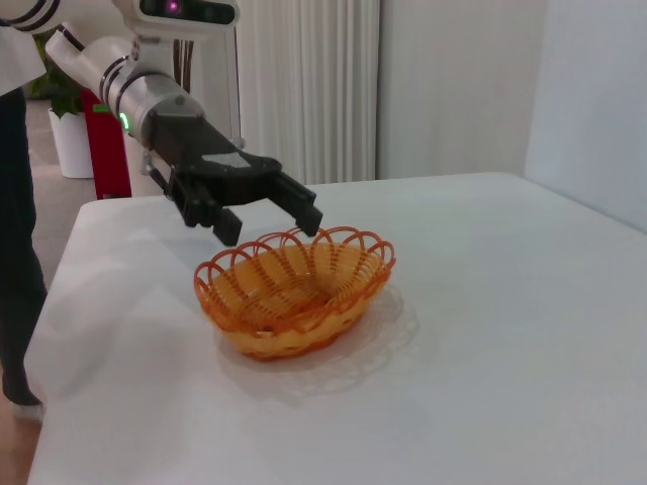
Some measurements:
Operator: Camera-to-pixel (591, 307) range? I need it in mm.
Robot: ~492 millimetres
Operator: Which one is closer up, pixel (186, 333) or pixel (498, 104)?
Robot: pixel (186, 333)
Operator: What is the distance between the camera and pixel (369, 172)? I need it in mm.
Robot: ~1670 millimetres
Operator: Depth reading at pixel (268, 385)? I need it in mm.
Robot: ~393 millimetres
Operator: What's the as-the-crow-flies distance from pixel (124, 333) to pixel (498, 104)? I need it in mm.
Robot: ~767 millimetres
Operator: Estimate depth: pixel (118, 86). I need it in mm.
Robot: ~486 millimetres
